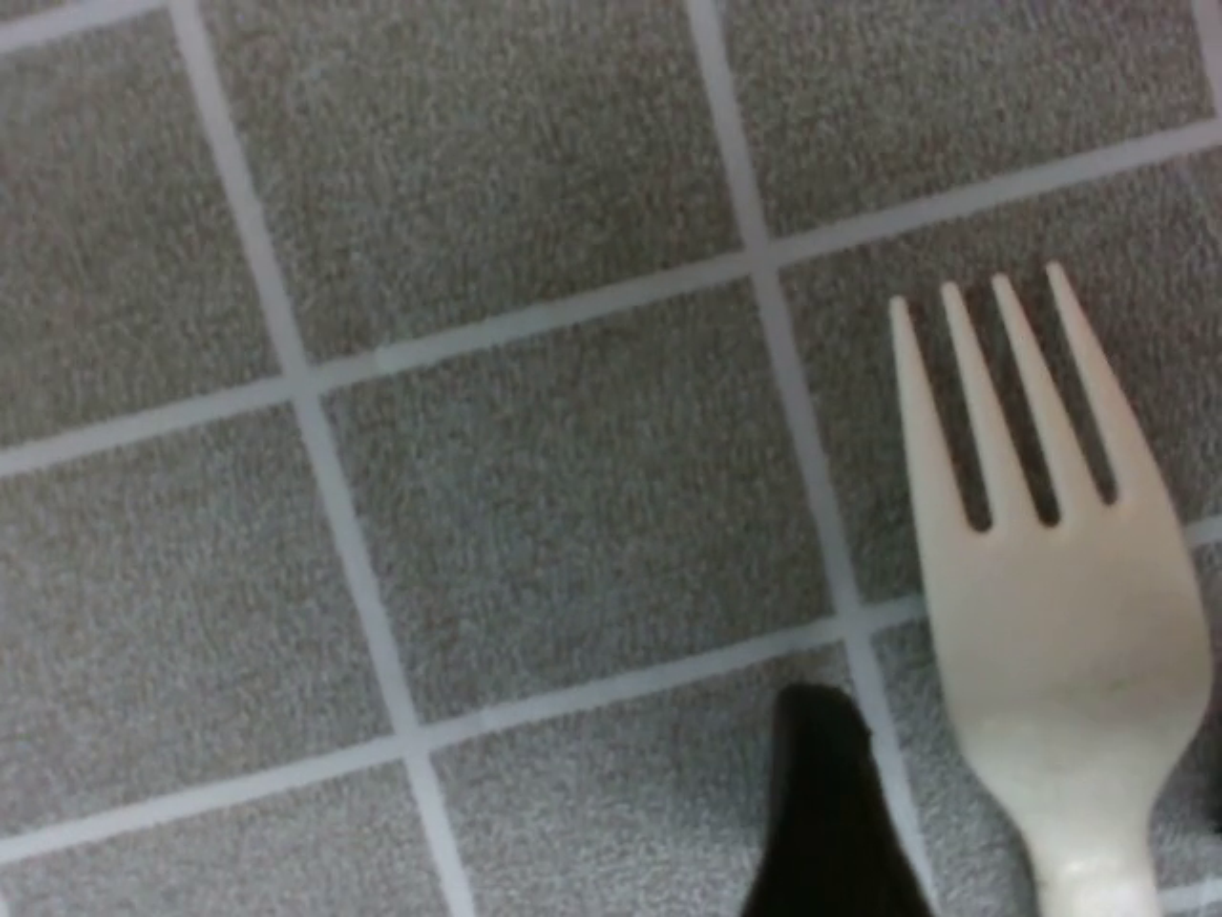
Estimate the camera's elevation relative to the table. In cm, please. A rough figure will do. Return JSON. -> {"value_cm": 13}
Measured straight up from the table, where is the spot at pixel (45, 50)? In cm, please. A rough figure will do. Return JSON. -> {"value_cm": 0}
